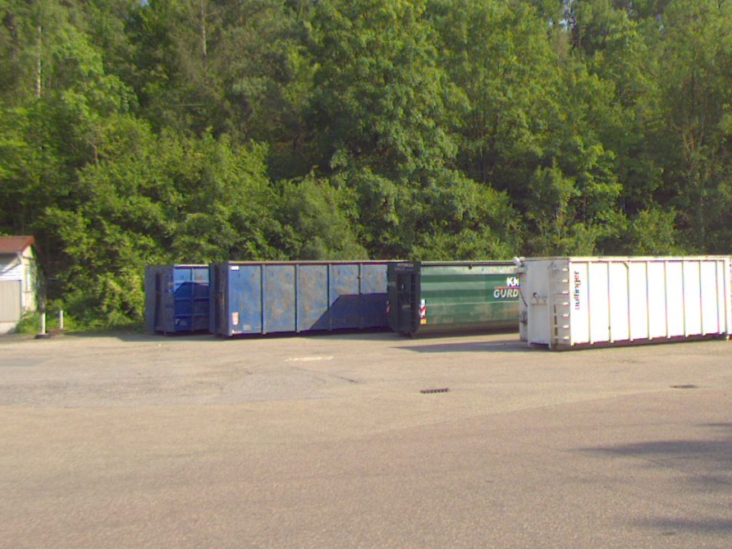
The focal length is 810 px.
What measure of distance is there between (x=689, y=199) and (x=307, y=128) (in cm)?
2363

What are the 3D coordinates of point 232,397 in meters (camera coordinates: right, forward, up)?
(-2.35, 14.88, -2.11)

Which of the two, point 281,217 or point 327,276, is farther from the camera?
point 281,217

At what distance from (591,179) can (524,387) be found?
33251 mm

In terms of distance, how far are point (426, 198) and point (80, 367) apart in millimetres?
29851

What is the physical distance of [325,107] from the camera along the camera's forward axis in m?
43.2

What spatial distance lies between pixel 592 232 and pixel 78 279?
2524cm

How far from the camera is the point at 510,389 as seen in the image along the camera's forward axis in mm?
14733

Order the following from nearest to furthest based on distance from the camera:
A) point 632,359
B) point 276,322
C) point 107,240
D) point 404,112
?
point 632,359
point 276,322
point 107,240
point 404,112

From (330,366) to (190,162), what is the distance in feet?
75.5

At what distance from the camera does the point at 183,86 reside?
149 ft

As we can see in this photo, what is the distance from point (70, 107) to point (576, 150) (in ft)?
91.5

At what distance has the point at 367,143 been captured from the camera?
48.1 m

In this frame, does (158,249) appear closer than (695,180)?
Yes

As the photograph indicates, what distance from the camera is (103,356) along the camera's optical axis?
80.0 feet

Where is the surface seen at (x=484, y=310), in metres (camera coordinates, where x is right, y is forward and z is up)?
(4.20, 28.32, -1.21)

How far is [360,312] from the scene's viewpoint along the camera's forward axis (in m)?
30.4

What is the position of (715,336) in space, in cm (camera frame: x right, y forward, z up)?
(1107, 2503, -191)

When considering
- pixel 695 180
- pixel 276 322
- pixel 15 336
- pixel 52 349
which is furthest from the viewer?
pixel 695 180

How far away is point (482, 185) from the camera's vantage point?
1745 inches

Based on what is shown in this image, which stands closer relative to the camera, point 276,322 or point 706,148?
point 276,322

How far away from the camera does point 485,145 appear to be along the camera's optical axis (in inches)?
1960

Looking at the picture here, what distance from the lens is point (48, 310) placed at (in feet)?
117
